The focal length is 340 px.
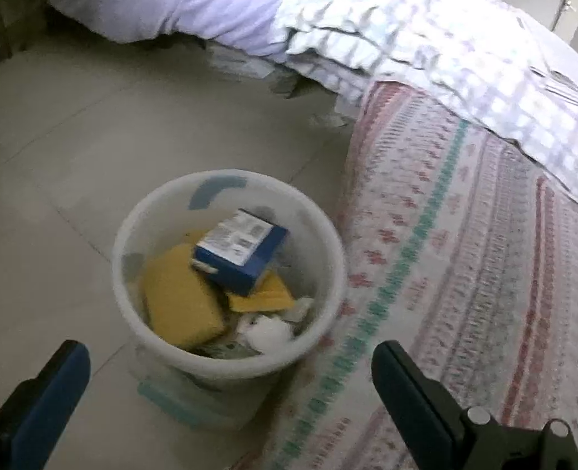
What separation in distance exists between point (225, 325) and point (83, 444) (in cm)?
35.0

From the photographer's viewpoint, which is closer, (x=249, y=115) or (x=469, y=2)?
(x=469, y=2)

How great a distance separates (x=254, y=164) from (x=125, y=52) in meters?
0.732

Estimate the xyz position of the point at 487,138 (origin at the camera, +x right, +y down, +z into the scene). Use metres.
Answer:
(0.315, -0.149, 0.456)

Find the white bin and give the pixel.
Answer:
(322,244)

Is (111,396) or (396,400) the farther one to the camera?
(111,396)

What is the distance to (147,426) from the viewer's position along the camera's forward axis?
415mm

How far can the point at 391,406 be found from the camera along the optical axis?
0.092 metres

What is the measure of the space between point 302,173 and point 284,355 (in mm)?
608

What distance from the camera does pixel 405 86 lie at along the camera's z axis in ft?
1.581

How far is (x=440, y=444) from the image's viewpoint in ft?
0.215

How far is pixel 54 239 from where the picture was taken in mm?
548

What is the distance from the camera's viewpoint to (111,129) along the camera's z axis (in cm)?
75.1

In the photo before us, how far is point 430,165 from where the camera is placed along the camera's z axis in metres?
0.381

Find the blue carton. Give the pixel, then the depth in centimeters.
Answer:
[241,251], 28.4 centimeters

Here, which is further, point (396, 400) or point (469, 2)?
point (469, 2)

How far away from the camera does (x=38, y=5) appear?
37.89 inches

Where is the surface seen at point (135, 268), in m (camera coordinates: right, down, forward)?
(-0.134, 0.029, 0.277)

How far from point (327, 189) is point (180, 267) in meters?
0.541
